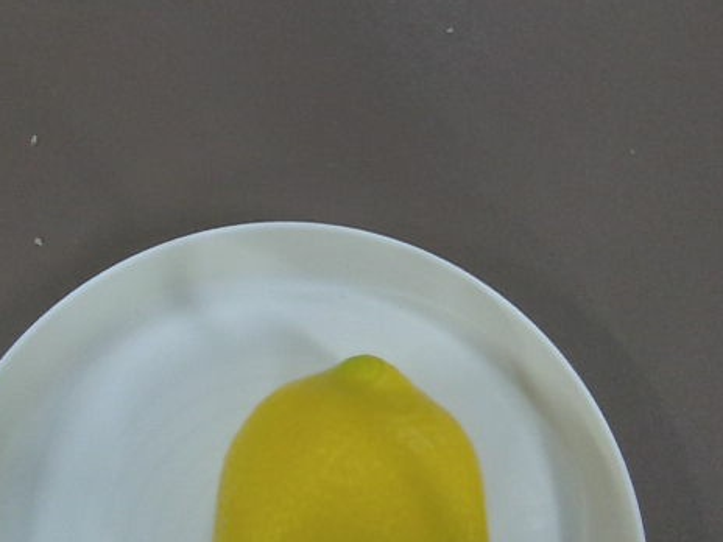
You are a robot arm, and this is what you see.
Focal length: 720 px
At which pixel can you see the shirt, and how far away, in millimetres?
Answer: Can't see any shirt
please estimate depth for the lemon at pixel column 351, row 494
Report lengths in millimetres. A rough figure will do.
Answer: 166
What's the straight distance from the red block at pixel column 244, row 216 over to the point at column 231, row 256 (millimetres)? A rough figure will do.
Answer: No red block visible
